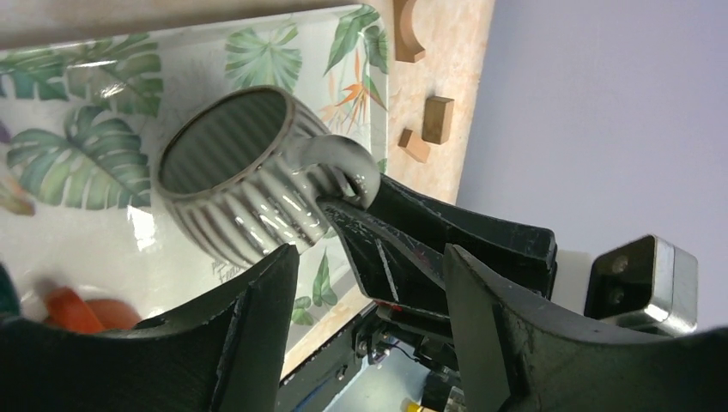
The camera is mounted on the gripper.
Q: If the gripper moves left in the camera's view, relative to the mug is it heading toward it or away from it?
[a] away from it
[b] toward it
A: b
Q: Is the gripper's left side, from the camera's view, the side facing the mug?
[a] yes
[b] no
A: a
